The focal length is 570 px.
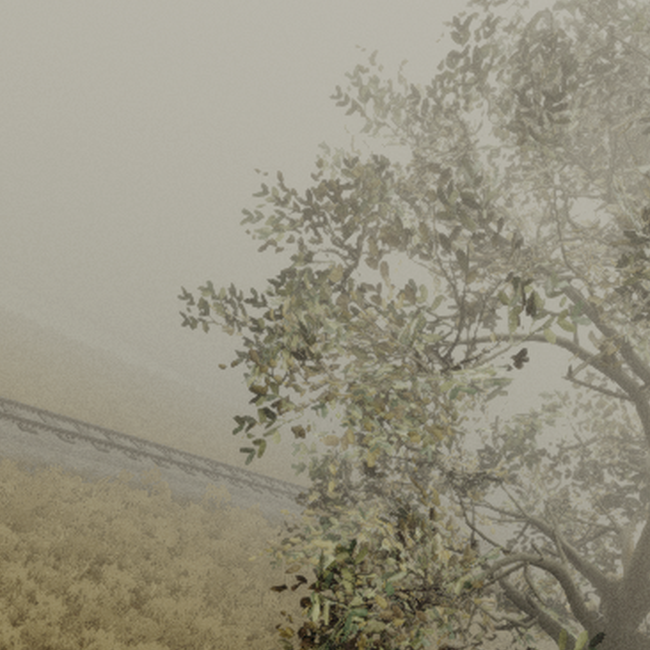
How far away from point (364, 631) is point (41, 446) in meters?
12.8

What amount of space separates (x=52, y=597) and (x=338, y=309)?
6.20 m

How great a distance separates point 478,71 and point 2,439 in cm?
1407

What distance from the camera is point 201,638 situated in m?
10.3

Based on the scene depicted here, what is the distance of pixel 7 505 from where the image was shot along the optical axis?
12.2m

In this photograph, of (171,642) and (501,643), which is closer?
(171,642)

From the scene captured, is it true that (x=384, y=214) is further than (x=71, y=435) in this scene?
No

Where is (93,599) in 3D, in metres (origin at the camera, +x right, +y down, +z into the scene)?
(-3.86, 4.68, 10.00)

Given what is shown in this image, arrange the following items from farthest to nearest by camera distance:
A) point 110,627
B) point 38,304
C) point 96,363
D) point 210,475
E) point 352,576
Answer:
point 38,304 > point 96,363 > point 210,475 > point 110,627 > point 352,576

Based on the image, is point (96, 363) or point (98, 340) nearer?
point (96, 363)

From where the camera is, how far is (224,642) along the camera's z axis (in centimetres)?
993

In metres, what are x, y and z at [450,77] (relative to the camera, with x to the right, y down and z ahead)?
(1.73, -3.33, 7.65)

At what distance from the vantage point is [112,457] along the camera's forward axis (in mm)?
17559

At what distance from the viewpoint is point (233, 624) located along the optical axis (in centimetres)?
1157

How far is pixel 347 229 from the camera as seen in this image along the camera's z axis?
7.81 m

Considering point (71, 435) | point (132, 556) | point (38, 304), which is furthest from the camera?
point (38, 304)

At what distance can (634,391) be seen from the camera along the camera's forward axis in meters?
8.48

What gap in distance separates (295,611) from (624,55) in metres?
13.1

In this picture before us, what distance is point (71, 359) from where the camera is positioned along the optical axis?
33828mm

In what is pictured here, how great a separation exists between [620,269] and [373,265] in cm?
345

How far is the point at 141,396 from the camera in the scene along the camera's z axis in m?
32.5
